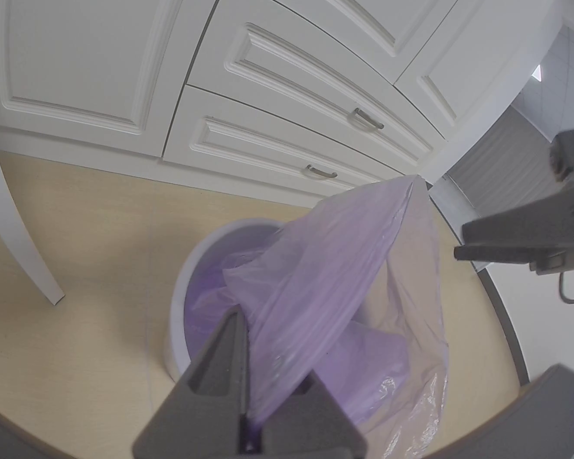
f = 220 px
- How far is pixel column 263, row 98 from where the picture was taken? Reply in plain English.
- Relative to the camera, pixel column 263, row 98 sits at a depth of 0.365m.
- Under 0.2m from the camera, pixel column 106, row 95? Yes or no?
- No
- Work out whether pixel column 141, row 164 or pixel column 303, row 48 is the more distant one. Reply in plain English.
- Of pixel column 141, row 164 and pixel column 303, row 48, the more distant from the viewpoint is pixel column 141, row 164.
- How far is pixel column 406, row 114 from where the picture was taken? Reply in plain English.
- From the viewpoint of this photo, pixel column 406, row 114 is 0.496m away.
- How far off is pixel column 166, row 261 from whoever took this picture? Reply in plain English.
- In camera coordinates, pixel column 166, row 261 has a depth of 0.395m.
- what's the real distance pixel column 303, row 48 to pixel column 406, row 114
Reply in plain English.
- The distance separating pixel column 303, row 48 and pixel column 406, row 114 is roughly 0.337m.
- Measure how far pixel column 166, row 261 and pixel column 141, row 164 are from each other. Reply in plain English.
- The real-world distance between pixel column 166, row 261 and pixel column 141, row 164 is approximately 0.224m.
